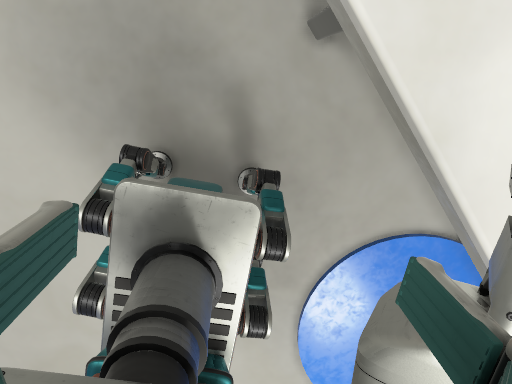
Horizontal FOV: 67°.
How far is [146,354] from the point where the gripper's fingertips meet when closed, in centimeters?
44.4

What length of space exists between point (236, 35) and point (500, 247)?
1112mm

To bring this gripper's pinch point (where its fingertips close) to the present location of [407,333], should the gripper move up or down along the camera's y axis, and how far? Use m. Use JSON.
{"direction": "down", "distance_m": 0.062}

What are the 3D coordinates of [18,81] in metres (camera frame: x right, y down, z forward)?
(-0.753, -0.350, 1.218)

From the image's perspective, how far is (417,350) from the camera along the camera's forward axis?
0.770 feet

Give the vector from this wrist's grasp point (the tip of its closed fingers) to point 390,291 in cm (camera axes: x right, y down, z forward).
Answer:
(11.5, 5.4, 14.5)

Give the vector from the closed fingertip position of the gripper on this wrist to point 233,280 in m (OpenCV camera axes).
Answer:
(-0.045, 0.165, 0.668)

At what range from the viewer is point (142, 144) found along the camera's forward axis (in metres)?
1.295

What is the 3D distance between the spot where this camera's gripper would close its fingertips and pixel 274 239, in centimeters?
72.0

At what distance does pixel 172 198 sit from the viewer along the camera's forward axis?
77.6cm

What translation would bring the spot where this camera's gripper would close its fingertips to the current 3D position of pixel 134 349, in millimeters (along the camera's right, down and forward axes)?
(-169, 196, 376)

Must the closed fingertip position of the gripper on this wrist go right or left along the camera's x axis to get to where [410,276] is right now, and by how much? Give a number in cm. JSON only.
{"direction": "right", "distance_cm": 7.2}

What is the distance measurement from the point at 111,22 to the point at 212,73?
33.8 cm

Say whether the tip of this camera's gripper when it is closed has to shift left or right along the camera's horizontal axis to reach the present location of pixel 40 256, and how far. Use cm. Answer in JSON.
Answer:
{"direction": "left", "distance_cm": 6.9}

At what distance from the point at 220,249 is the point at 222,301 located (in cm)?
12.5

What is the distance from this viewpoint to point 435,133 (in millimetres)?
549

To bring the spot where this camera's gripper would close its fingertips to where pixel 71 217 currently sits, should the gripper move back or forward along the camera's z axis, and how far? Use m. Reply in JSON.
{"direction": "back", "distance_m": 0.018}

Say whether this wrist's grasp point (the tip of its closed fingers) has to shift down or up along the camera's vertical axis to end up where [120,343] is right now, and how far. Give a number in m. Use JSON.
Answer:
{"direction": "down", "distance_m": 0.193}

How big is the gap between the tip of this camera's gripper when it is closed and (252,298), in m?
0.882

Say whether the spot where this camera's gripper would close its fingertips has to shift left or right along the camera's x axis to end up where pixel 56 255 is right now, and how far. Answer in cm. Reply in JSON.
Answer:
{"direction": "left", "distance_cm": 7.1}
